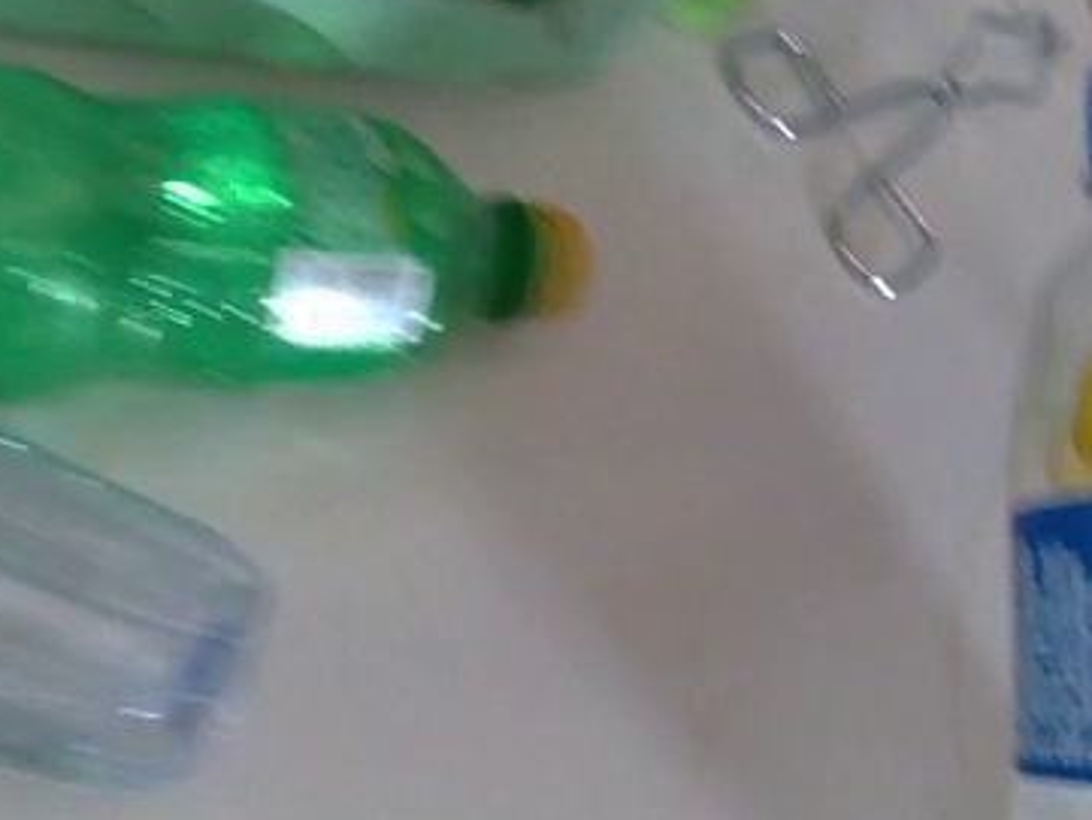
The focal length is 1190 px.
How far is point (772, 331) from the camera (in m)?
0.391
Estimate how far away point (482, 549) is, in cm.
30.2
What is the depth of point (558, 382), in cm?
33.3
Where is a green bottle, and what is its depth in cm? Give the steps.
Pixel: (155, 240)
Edge pixels: (190, 99), (209, 386)
Apparent span = √((209 - 190)² + (386 - 99)²) = 288 px
Physical span ≈ 5.5 cm
Distance = focal length × physical span / apparent span = 1190 × 5.5 / 288 = 22.7 cm
